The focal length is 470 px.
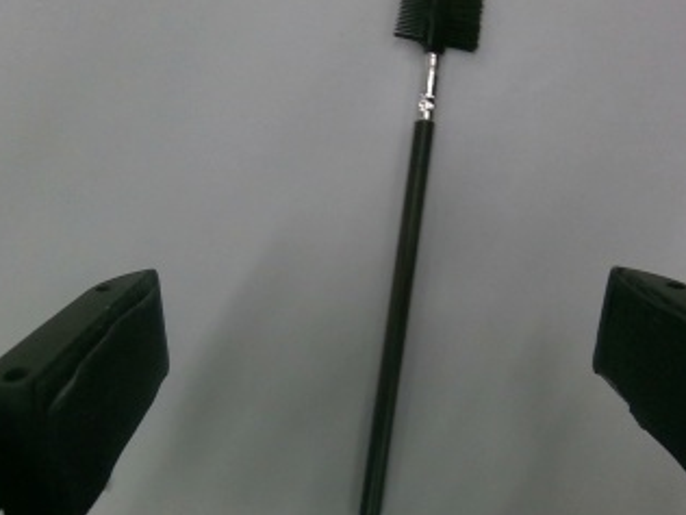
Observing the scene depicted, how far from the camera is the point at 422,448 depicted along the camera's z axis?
0.14 m

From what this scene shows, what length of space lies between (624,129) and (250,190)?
111 millimetres

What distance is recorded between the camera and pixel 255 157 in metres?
0.14

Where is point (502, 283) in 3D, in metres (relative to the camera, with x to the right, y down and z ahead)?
(0.046, 0.008, 0.137)

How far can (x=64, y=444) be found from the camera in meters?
0.06

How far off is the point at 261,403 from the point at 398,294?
0.165ft

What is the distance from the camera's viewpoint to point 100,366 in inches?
2.74

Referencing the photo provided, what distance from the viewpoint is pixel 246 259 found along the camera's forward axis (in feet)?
0.45

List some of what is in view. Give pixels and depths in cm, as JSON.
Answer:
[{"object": "handle", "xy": [400, 322], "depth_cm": 13.5}]

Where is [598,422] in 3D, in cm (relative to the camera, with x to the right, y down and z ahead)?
(7.3, 4.7, 13.5)

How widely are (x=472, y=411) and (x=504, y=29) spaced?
0.11 m

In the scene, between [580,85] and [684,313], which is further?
[580,85]

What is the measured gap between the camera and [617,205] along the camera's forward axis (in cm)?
13.8

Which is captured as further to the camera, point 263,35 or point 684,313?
point 263,35

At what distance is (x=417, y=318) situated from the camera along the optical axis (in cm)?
13.7

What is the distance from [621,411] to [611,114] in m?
0.09

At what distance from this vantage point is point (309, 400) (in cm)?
13.5
